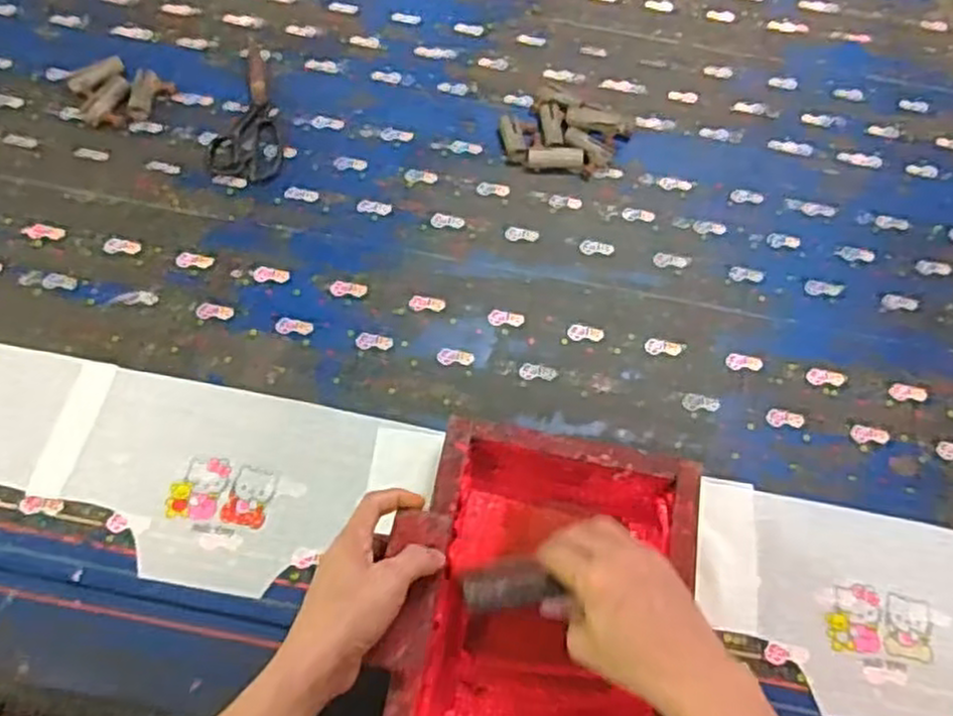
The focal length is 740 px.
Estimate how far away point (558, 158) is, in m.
0.773
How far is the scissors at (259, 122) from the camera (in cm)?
79.4
